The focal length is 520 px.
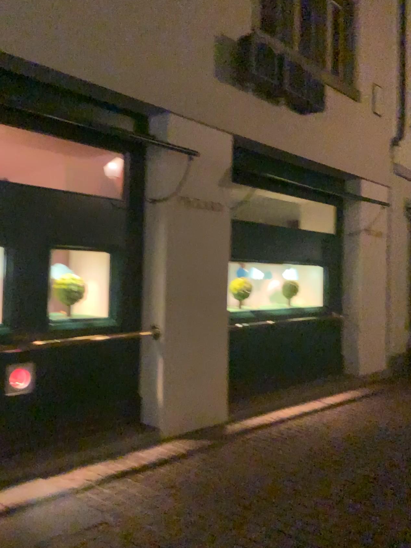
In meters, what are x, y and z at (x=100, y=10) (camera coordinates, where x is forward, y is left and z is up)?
(4.31, 0.89, 2.22)

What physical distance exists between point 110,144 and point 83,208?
0.62 m

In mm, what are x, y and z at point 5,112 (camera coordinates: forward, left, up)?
(4007, 1555, 1250)

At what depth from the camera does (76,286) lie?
4.73m

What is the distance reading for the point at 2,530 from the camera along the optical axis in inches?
123

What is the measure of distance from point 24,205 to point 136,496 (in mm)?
2375

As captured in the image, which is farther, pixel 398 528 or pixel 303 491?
pixel 303 491

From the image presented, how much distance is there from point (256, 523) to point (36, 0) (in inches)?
158

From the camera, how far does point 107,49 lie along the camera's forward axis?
14.3 feet

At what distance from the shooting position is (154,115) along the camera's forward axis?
4688mm

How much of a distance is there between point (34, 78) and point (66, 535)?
3.19m

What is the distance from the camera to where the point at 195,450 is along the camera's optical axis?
4.71m

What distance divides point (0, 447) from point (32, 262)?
145 centimetres

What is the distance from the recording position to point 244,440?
503 centimetres

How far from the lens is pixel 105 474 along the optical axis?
403 cm

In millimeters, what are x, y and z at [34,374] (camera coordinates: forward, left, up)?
(4342, 1409, -825)

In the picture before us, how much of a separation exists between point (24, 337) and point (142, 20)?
9.82 feet

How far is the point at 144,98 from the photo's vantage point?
4.67 metres

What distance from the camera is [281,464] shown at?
447 centimetres
